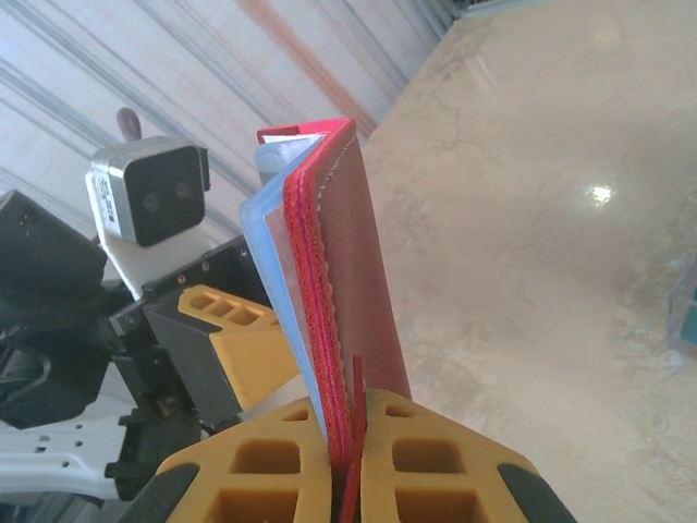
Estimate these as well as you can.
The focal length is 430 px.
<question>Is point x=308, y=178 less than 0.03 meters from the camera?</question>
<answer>nope</answer>
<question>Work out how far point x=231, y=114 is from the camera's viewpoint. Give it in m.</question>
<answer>0.678 meters, roughly.</answer>
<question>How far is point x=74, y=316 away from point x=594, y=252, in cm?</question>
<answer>About 38.5 centimeters apart.</answer>
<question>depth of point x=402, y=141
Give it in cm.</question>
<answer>It's roughly 65.7 centimeters from the lens.</answer>
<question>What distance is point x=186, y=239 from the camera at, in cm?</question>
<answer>Somewhere near 21.4 centimeters.</answer>
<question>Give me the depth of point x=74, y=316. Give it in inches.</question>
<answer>I'd estimate 9.6 inches.</answer>
